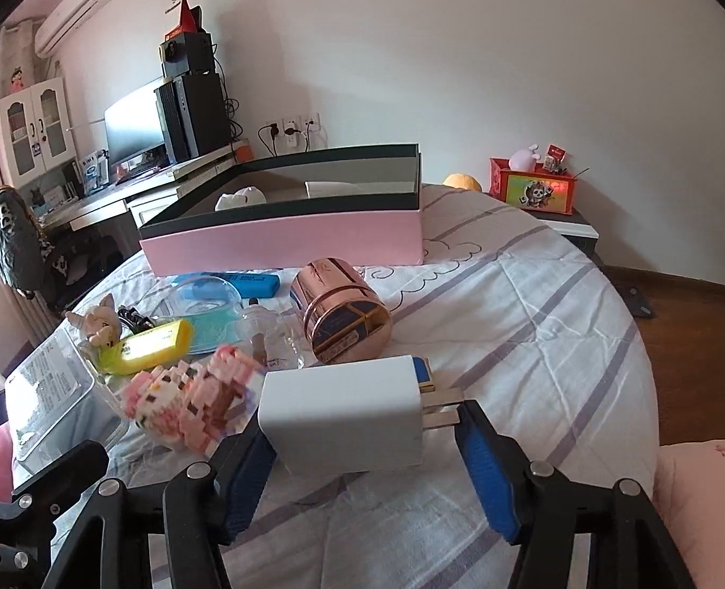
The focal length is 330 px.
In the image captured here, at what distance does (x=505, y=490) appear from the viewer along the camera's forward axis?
6.3cm

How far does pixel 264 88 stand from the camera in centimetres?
123.0

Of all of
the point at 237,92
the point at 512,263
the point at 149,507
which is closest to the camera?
the point at 149,507

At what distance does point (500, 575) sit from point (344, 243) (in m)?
0.24

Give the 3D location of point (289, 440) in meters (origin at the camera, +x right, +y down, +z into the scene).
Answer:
(-0.023, 0.045, 0.093)

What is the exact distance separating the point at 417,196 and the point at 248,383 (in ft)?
0.57

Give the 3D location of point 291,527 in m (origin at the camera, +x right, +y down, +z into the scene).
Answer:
(-0.028, 0.090, 0.103)

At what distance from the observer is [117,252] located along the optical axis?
1.49m

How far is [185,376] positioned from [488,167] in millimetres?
1432

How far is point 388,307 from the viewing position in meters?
0.21

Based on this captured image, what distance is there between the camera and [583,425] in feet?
0.40

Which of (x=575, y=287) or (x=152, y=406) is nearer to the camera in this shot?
(x=152, y=406)

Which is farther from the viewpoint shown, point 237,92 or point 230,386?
point 237,92

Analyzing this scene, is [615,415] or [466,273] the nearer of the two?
[615,415]

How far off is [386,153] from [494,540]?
44.1cm

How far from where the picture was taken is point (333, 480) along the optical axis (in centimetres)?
12.0

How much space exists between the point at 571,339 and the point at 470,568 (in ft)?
0.46

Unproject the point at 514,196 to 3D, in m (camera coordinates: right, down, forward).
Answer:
(0.574, -0.385, 1.129)

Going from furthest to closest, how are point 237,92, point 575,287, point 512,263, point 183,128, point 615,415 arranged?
1. point 237,92
2. point 183,128
3. point 512,263
4. point 575,287
5. point 615,415

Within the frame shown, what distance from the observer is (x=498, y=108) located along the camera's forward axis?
1126 millimetres

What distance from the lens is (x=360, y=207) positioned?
24.0 cm

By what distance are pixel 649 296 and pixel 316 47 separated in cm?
198.1

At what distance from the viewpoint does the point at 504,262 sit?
0.24 meters
